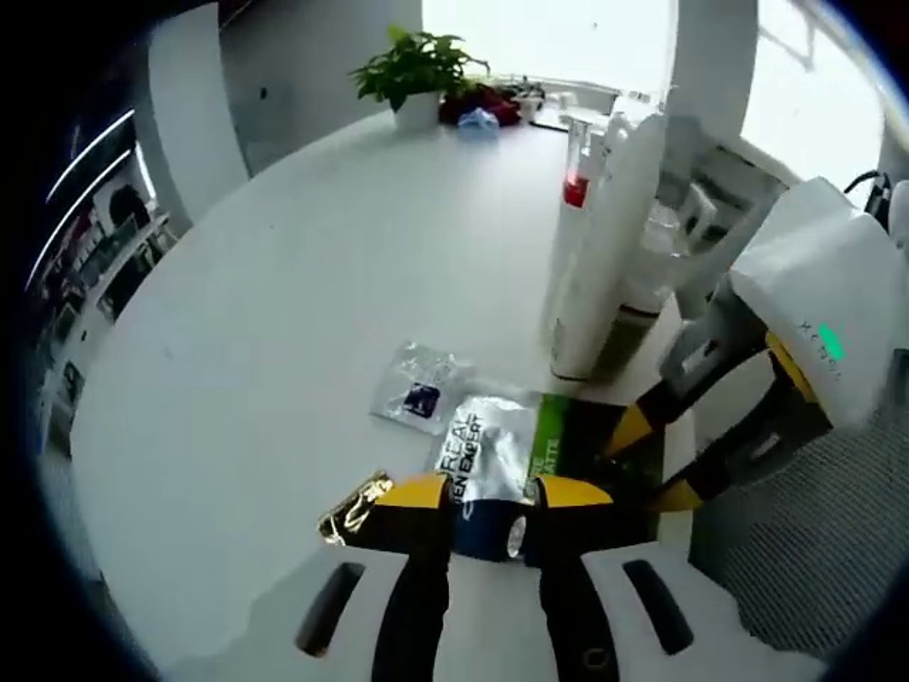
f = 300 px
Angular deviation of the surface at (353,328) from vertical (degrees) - 90 deg
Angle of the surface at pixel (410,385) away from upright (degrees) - 89 deg
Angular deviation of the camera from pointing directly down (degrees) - 38 deg
